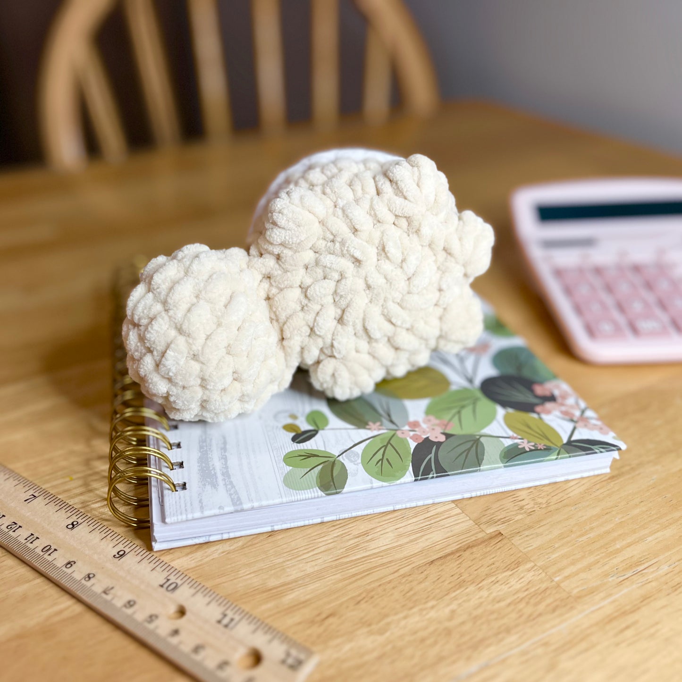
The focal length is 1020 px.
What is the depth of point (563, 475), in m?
0.386
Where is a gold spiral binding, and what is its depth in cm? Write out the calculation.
Position in the image: (133, 424)
Endpoints: (122, 269), (137, 526)
Size in pixels = sqrt((137 - 122)**2 + (526 - 269)**2) = 257 px
True size ~ 9.7 cm
Distance = focal length * true size / size in pixels = 1020 * 9.7 / 257 = 38.5 cm
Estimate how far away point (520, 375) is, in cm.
42.8
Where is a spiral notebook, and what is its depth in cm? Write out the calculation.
Position in the image: (358, 447)
Endpoints: (113, 484), (595, 415)
Size in pixels = sqrt((595 - 113)**2 + (484 - 415)**2) = 487 px
True size ~ 18.2 cm
Distance = focal length * true size / size in pixels = 1020 * 18.2 / 487 = 38.1 cm
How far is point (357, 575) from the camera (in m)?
0.350
